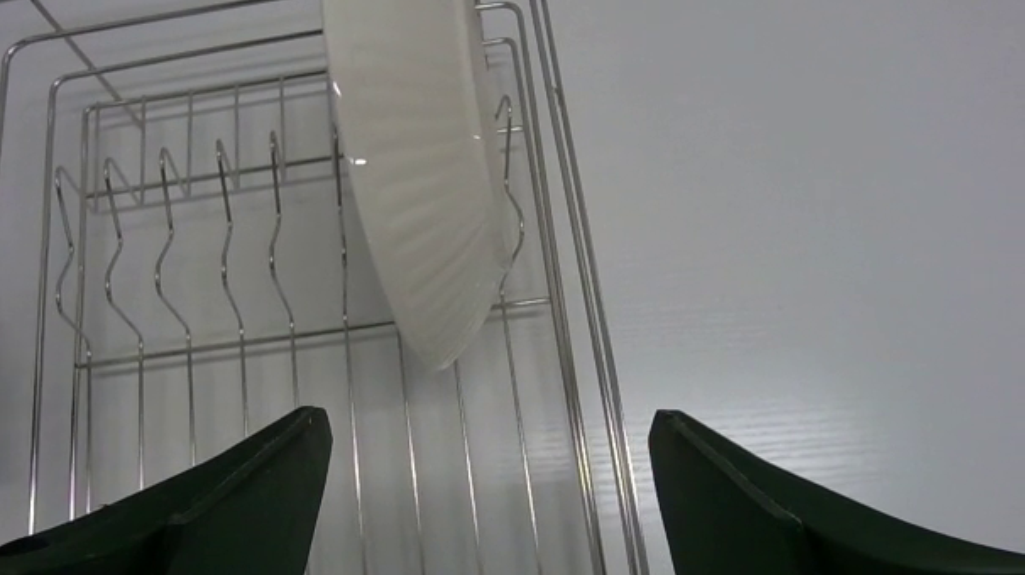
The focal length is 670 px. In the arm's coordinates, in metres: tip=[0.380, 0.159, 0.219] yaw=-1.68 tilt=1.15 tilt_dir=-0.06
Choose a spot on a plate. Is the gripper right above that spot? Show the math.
Plate: pixel (413, 100)
Going straight down, the gripper lands at: (535, 486)
Offset right in the picture ≈ -0.028 m
Offset up in the picture ≈ 0.114 m
Picture right, in the arm's axes = (cos(yaw), sin(yaw)) = (cos(-1.68), sin(-1.68)) = (-0.109, -0.994)
Picture up, in the arm's axes = (-sin(yaw), cos(yaw)) = (0.994, -0.109)
Move = offset right · picture right + offset up · picture up = -0.028 · (-0.109, -0.994) + 0.114 · (0.994, -0.109) = (0.116, 0.015) m
Goal = tip + move = (0.380, 0.159) + (0.116, 0.015) = (0.496, 0.174) m
Length of the move = √(0.116² + 0.015²) = 0.117 m
Lined up (within 0.02 m)? 0.117 ≥ 0.02, so no
